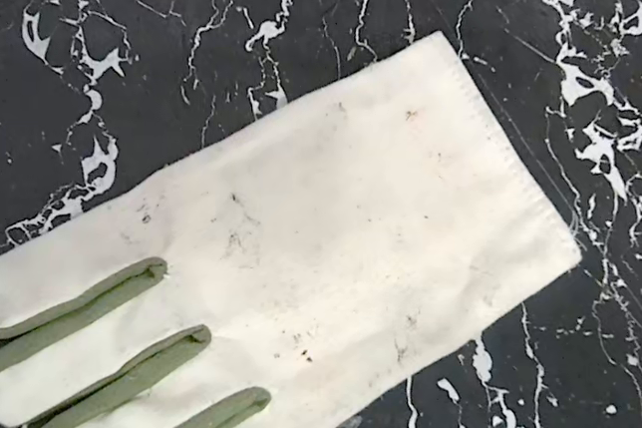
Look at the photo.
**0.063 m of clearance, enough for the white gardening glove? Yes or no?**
No

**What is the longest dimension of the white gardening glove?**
~0.238 m

